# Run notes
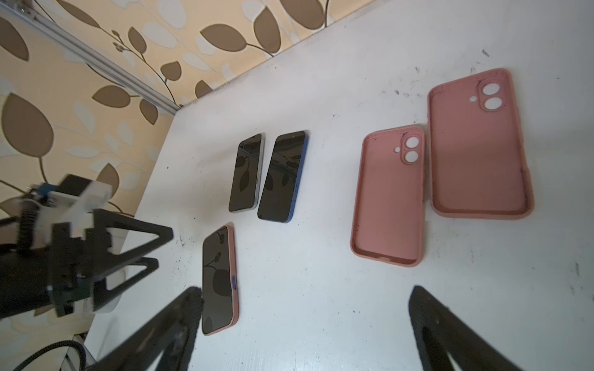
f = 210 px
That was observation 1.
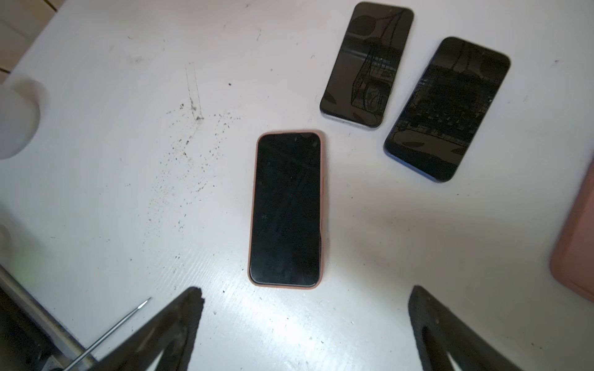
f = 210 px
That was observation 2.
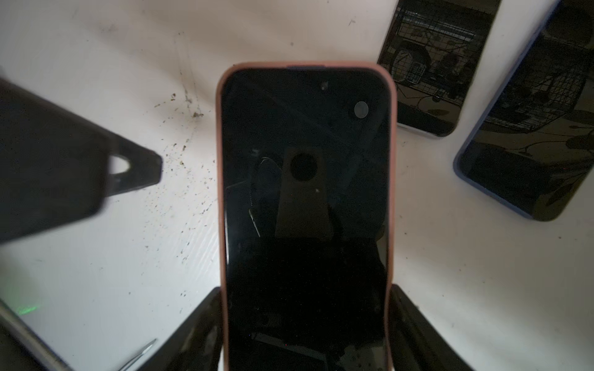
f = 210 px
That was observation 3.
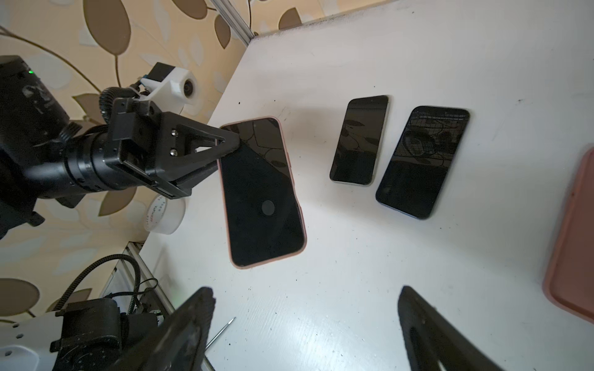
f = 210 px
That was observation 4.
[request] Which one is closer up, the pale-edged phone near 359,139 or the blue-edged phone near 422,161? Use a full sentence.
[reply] Weighing the pale-edged phone near 359,139 against the blue-edged phone near 422,161 for camera distance, the nearer is the blue-edged phone.
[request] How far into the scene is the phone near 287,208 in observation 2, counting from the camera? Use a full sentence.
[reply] The z-distance from the camera to the phone near 287,208 in observation 2 is 215 mm.
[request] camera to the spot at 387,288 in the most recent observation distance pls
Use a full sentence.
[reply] Along the camera's viewing axis, the spot at 387,288 in the most recent observation is 249 mm out.
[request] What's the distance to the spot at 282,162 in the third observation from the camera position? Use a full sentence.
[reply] Relative to the camera, the spot at 282,162 in the third observation sits at a depth of 87 mm.
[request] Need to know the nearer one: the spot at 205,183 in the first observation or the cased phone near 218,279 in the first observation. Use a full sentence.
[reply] Of the spot at 205,183 in the first observation and the cased phone near 218,279 in the first observation, the lower depth value goes to the cased phone near 218,279 in the first observation.
